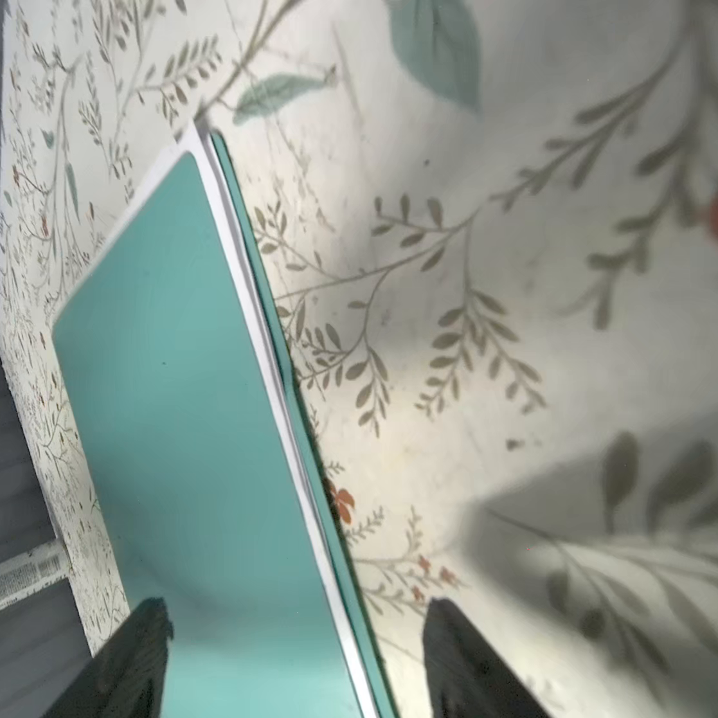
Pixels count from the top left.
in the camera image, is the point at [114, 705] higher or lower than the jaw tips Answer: Lower
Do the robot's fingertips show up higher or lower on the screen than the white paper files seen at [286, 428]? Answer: Lower
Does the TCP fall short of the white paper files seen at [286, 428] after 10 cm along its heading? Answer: No
